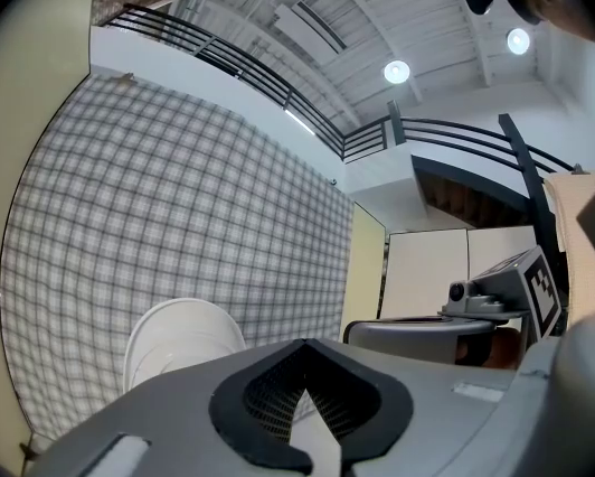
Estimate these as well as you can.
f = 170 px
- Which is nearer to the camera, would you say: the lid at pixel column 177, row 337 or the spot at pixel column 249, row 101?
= lid at pixel column 177, row 337
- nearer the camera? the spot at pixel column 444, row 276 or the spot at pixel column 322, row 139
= spot at pixel column 444, row 276
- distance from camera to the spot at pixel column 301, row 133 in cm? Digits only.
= 206.1
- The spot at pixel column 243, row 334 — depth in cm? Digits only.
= 66.1
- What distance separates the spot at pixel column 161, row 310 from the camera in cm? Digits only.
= 35.3
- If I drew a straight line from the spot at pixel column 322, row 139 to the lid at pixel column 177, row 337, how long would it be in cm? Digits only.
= 304.9
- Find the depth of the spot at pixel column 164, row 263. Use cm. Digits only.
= 50.0
